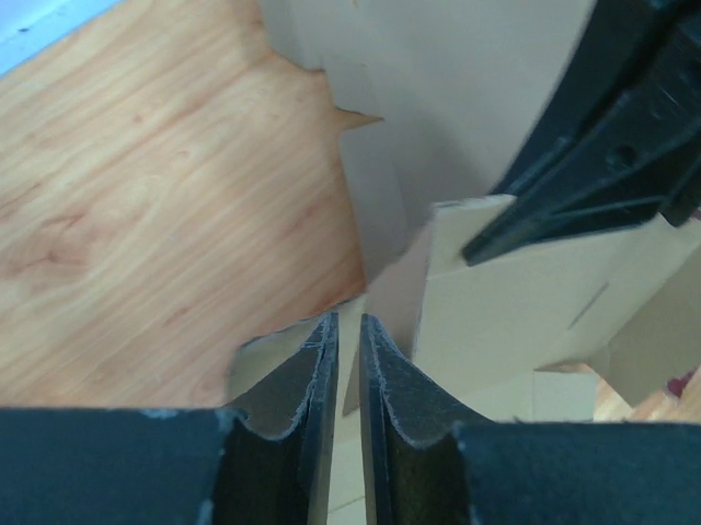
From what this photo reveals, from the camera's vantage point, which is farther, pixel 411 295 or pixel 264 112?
pixel 264 112

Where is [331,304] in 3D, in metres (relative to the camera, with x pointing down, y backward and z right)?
(0.040, -0.445, -0.018)

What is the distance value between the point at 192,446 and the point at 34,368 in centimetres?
45.6

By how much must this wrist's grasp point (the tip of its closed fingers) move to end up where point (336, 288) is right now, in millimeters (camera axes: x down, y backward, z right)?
(5, -298, -12)

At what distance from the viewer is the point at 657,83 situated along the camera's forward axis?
0.13 meters

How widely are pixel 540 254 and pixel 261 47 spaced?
0.34 meters

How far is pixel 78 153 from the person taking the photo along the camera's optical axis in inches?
16.52

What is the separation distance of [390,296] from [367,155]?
286 mm

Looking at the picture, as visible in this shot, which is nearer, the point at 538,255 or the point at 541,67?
the point at 538,255

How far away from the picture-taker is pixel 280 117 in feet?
1.48

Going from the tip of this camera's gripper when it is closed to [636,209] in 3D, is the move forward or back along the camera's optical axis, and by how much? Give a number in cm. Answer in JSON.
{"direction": "forward", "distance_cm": 4.4}

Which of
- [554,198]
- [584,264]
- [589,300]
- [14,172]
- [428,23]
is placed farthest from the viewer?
[428,23]

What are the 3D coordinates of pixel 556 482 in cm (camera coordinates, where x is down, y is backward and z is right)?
(1.4, -3.0, 1.3)

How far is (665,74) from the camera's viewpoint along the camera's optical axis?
130 mm

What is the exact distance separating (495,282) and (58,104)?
405 millimetres

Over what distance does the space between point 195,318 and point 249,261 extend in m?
0.07

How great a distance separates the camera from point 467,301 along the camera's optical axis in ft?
0.86

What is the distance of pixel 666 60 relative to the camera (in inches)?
5.02

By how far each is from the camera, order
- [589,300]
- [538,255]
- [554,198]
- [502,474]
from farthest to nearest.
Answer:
[589,300], [538,255], [554,198], [502,474]

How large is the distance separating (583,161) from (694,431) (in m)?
0.15

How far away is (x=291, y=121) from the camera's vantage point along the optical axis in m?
0.45

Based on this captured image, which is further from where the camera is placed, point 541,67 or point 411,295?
point 541,67

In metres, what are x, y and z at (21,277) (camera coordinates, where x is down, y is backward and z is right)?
(0.013, -0.404, -0.283)

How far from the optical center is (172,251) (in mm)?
426

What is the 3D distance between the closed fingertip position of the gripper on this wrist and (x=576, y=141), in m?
0.10

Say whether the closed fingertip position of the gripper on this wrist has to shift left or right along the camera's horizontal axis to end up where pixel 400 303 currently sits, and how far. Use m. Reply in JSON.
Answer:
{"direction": "right", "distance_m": 0.021}

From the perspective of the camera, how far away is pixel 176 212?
429mm
